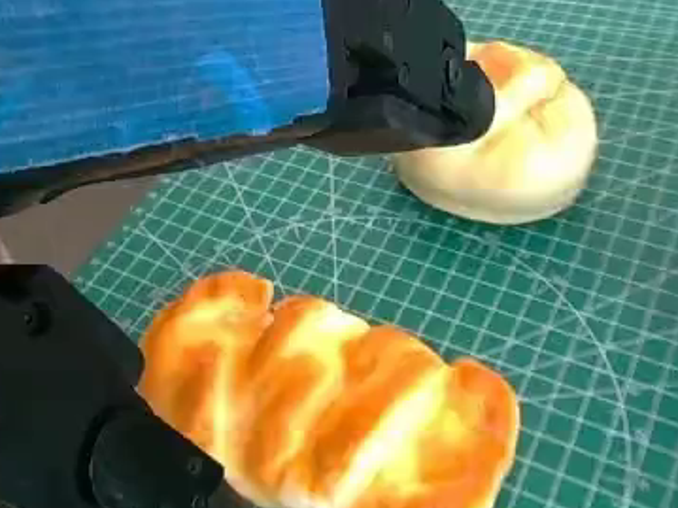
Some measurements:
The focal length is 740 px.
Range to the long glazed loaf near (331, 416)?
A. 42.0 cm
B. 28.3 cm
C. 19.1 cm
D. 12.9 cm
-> C
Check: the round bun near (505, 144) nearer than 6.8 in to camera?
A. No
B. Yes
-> A
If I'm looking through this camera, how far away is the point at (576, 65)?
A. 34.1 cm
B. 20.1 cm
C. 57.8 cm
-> A
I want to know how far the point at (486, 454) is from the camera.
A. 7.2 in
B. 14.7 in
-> A
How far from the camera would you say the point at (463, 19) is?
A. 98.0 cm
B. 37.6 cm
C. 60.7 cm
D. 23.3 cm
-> B
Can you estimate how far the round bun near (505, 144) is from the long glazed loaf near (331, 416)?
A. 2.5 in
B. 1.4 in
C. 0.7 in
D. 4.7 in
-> D
